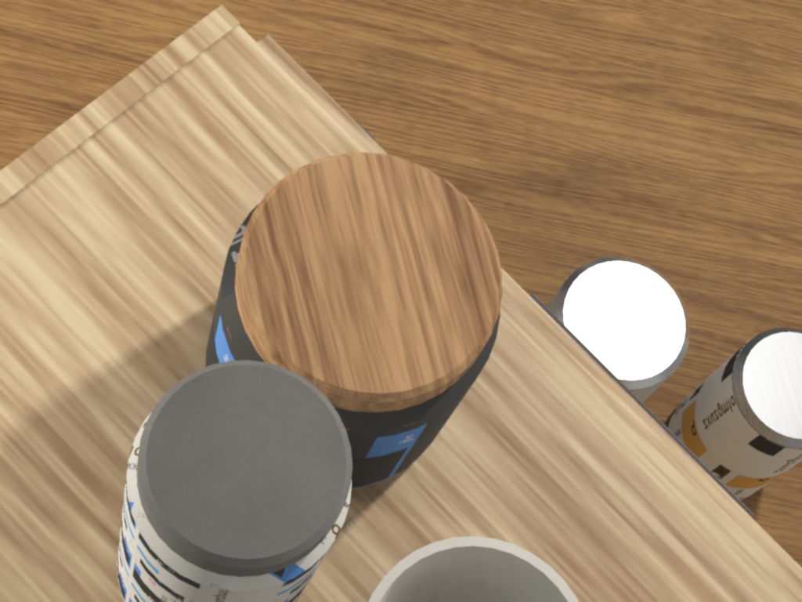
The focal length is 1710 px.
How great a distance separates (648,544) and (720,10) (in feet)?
1.89

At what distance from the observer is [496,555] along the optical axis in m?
0.52

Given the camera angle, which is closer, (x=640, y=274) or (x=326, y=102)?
(x=326, y=102)

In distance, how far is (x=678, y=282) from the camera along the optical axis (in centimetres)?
102.9

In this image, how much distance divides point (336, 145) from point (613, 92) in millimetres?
456

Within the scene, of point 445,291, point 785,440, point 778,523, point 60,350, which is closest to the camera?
point 445,291

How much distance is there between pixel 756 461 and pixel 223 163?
1.289 ft

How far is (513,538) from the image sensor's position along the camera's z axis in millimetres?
604

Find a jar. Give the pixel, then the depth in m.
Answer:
(233, 488), 0.450 m

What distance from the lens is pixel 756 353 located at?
885 mm

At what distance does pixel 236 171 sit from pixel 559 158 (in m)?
0.44

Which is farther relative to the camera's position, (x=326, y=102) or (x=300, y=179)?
(x=326, y=102)

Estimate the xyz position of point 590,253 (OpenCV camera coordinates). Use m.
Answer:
(0.114, -0.028, 1.025)

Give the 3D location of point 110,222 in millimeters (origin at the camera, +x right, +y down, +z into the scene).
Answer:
(-105, -29, 619)

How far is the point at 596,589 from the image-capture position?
0.60 metres

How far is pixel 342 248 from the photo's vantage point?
523mm

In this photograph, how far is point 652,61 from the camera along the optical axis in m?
1.08

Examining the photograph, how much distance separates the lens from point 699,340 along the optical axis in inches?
40.06
